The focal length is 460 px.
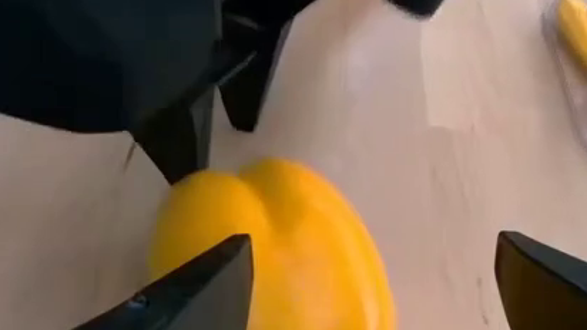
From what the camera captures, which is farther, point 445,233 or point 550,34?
point 550,34

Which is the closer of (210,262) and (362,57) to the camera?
(210,262)

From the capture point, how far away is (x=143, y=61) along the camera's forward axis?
7.7 cm

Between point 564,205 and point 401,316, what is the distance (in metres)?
0.111

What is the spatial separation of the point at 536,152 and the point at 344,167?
0.110 metres

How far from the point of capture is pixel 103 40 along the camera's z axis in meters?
0.073

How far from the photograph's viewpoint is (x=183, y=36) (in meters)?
0.080

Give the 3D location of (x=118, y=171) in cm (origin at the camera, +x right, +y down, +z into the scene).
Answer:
(-7.4, 0.3, 20.3)

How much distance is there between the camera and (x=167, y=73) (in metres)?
0.080

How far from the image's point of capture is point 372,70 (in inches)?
10.13

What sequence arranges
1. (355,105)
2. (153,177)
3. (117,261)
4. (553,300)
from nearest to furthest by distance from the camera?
(553,300) → (117,261) → (153,177) → (355,105)

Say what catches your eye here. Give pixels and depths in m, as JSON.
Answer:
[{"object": "pepper", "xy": [278, 283], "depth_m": 0.126}]

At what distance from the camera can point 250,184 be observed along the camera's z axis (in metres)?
0.151

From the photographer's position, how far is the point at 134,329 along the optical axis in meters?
0.065

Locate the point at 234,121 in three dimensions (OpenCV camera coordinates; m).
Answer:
(-0.027, -0.020, 0.220)

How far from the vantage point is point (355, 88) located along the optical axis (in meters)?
0.248

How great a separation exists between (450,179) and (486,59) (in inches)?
3.85

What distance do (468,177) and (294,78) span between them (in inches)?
4.05
